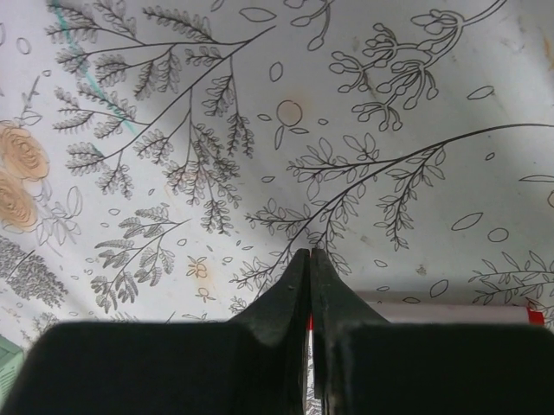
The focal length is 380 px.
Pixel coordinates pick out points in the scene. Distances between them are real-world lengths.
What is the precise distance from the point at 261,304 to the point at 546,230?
0.09 meters

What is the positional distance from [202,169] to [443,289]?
0.347 feet

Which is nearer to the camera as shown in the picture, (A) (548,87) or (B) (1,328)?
(A) (548,87)

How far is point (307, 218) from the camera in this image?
145 mm

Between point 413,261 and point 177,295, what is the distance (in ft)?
0.41

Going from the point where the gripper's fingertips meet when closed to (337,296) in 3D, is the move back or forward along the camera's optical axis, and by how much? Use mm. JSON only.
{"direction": "back", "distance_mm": 55}

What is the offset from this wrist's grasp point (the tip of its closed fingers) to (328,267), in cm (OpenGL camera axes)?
(0.3, 0.1, 2.9)

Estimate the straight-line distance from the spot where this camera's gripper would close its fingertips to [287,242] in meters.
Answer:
0.01

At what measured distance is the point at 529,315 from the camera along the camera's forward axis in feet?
0.41

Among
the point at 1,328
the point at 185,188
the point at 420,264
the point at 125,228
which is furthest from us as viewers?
the point at 1,328

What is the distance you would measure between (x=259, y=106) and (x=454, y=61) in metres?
0.06

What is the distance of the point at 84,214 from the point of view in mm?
197

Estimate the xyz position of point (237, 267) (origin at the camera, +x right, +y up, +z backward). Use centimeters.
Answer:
(-1.8, -2.8, -17.5)

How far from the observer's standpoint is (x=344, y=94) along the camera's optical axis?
11.6 cm

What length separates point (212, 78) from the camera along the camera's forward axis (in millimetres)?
131

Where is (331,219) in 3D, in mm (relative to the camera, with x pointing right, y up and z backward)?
(21, -4, -141)

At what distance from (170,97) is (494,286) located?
0.14m

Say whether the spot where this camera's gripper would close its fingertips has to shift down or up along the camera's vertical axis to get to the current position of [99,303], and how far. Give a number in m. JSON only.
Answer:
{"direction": "down", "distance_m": 0.038}

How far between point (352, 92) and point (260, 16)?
0.04 meters

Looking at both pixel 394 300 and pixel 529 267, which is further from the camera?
pixel 394 300

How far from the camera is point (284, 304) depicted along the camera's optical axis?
8.9cm

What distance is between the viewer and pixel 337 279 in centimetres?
10.6

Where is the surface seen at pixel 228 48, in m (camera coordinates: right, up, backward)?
(-0.016, 0.051, -0.123)

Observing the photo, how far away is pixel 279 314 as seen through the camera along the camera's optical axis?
0.273 feet

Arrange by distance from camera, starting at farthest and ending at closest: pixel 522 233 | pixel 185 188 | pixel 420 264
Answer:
pixel 185 188, pixel 420 264, pixel 522 233

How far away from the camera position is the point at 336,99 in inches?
4.64
